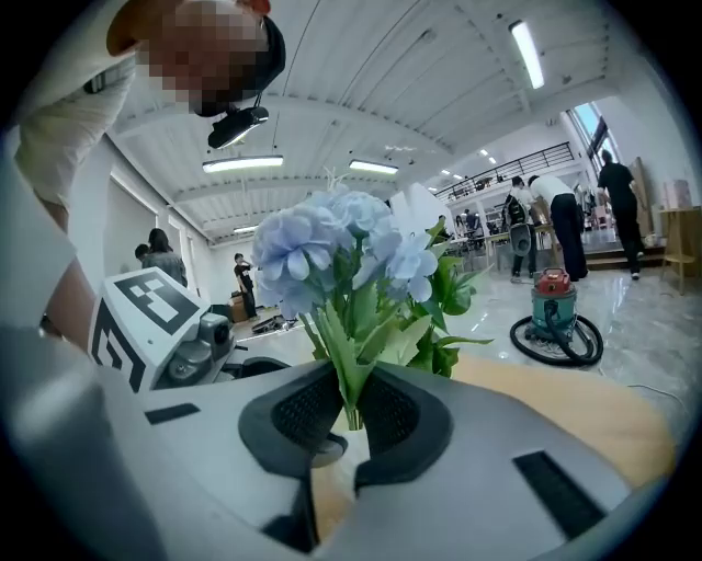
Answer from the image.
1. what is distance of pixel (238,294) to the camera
13.0ft
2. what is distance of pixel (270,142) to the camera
6.5ft
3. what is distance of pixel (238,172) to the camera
7.9ft
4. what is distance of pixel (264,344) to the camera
6.9ft
